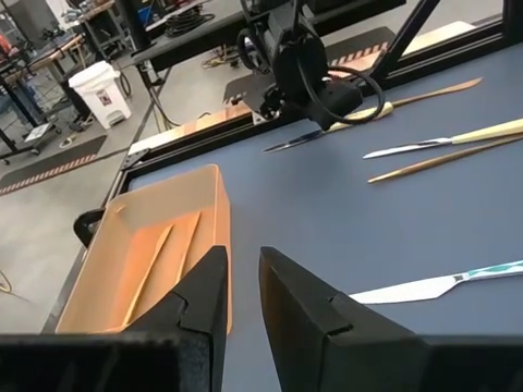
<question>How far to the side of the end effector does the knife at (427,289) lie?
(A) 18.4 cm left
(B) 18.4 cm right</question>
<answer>B</answer>
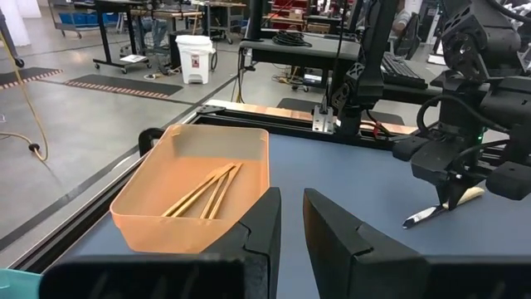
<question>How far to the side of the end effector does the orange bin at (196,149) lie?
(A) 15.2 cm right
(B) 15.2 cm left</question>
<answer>B</answer>
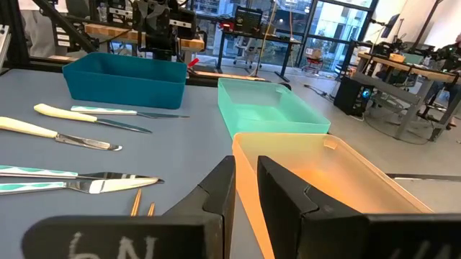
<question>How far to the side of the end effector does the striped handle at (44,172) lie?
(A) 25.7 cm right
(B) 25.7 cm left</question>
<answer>B</answer>
